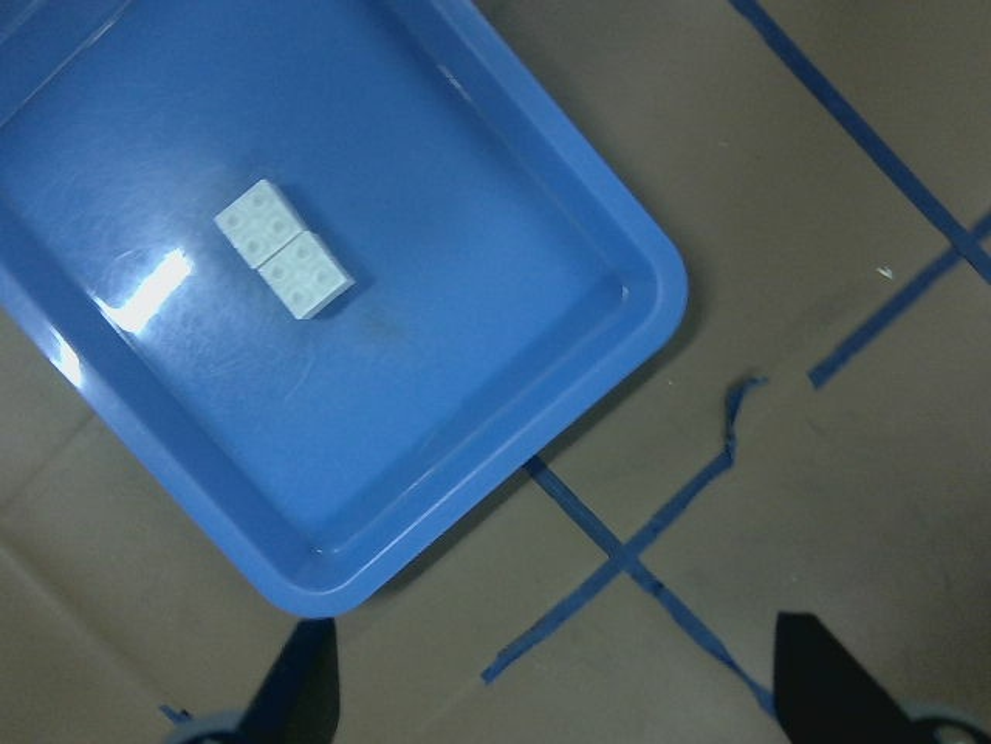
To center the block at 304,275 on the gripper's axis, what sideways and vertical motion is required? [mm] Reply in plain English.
The in-plane displacement from the gripper axis to the block at 304,275 amounts to 109mm left and 88mm up.
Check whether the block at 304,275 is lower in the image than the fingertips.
No.
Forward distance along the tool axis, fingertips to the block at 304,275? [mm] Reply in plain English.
The forward offset of the block at 304,275 from the gripper's fingertips along the gripper's axis is 205mm.
